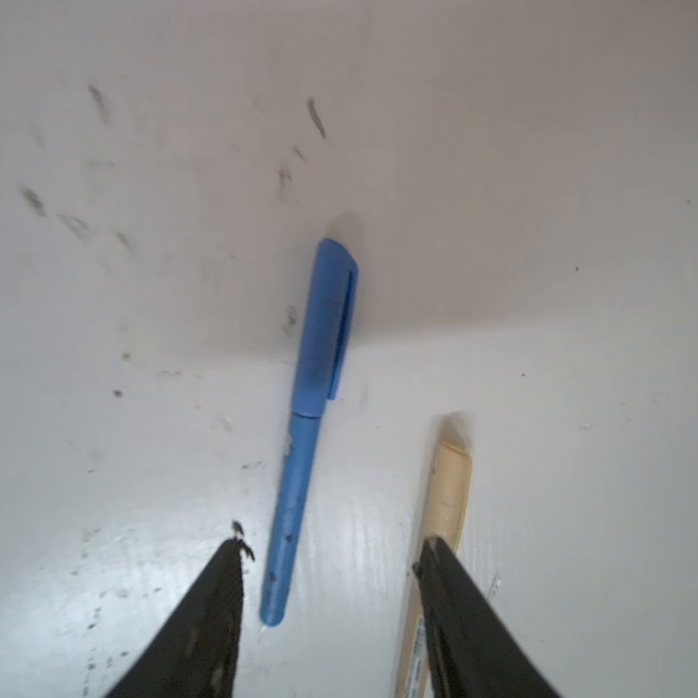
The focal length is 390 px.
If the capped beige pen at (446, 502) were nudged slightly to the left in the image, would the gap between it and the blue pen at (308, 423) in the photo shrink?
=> yes
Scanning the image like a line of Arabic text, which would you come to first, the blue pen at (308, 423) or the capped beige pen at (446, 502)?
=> the capped beige pen
